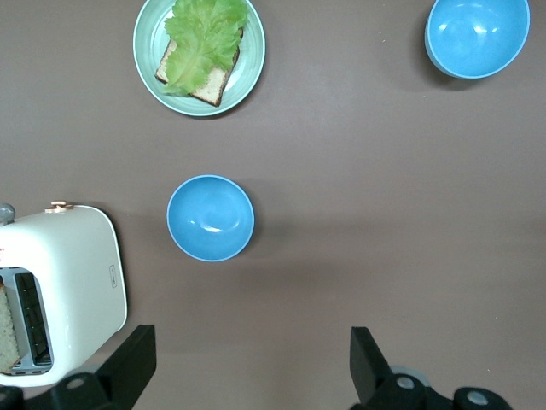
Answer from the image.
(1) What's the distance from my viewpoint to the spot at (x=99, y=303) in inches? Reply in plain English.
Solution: Roughly 19.4 inches.
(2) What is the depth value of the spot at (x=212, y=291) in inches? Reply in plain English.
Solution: Close to 22.9 inches.
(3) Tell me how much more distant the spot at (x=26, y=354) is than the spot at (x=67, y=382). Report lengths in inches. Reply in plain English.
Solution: 13.3 inches behind.
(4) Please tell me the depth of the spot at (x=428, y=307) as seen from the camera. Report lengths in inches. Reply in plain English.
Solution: 22.3 inches.
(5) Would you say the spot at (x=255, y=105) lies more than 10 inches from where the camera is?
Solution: yes
